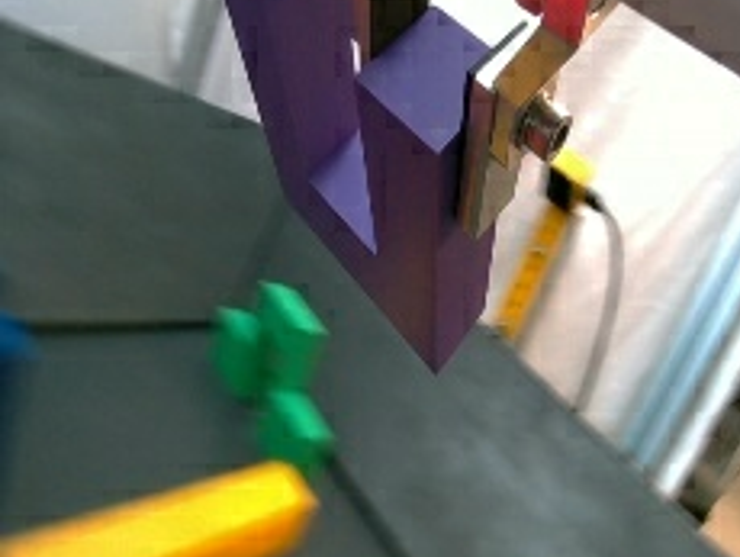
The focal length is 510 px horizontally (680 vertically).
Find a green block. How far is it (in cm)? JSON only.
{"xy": [294, 429], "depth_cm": 45.3}
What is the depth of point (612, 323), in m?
0.580
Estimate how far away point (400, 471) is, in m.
0.500
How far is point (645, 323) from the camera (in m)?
0.563
